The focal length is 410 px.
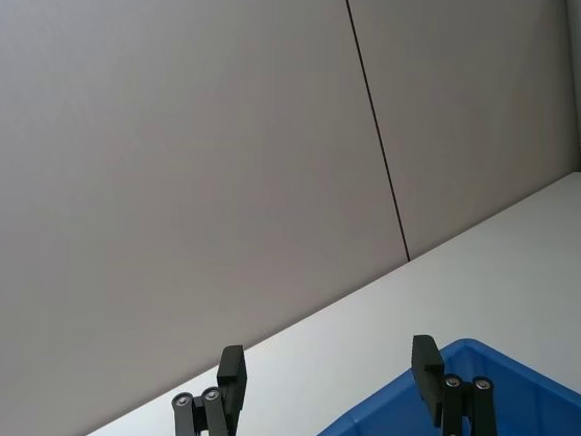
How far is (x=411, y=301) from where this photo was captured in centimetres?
54.5

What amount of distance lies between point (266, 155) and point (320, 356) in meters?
0.26

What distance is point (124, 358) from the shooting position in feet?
1.63

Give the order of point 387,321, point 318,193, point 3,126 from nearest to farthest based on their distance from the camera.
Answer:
point 3,126 → point 387,321 → point 318,193

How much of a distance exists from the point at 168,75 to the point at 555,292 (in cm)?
51.8

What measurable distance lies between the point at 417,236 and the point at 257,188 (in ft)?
0.94

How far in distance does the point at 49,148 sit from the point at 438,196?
0.55 meters

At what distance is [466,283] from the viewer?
548mm

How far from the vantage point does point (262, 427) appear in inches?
16.41

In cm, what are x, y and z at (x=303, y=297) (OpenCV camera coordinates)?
(1.8, 11.4, 59.0)

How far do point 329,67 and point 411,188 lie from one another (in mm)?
227

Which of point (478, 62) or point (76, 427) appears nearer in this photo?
point (76, 427)

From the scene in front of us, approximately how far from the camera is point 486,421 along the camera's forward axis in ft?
0.45

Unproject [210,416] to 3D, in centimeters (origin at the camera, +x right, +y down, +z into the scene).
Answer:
(-2.9, 7.1, 14.8)

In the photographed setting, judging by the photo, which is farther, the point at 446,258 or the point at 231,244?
the point at 446,258

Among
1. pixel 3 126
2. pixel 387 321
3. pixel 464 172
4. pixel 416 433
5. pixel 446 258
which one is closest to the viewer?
pixel 416 433

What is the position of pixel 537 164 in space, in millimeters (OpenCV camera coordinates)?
(461, -100, 743)

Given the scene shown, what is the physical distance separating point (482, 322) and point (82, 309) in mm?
454

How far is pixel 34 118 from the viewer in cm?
42.9

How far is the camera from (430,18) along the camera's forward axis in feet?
1.97

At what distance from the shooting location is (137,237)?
48.5 cm

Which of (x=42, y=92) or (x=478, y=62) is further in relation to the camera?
(x=478, y=62)

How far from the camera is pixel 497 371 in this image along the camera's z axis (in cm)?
31.4
